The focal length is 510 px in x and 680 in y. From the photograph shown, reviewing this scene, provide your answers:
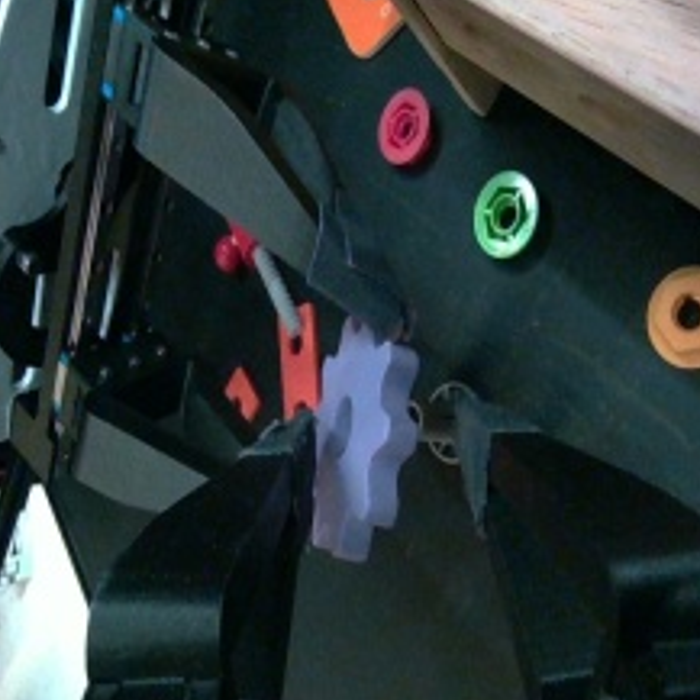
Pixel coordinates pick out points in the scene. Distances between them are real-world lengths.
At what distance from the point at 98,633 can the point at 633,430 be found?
0.219 metres

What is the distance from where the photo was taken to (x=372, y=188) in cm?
31.2

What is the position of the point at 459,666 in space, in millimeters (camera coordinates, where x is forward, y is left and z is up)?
(257, -57, -123)

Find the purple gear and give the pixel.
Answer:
(359, 446)

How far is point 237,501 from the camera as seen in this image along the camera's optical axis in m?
0.094

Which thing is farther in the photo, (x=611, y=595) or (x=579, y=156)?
(x=579, y=156)

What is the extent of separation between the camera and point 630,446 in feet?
0.720

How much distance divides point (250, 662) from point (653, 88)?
136mm

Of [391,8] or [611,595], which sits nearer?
[611,595]

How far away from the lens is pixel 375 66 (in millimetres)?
318

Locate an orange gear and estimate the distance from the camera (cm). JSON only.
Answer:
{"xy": [695, 311], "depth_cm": 20.9}

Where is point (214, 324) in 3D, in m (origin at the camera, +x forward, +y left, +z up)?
(0.391, 0.104, 0.015)

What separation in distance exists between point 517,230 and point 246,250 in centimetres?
18.1

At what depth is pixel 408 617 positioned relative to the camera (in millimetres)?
276

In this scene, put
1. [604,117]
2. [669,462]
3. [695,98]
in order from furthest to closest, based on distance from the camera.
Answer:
[669,462]
[604,117]
[695,98]

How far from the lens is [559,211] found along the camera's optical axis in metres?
0.246

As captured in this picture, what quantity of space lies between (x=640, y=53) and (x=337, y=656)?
27.5 cm

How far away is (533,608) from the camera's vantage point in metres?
0.107

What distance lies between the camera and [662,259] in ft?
0.715
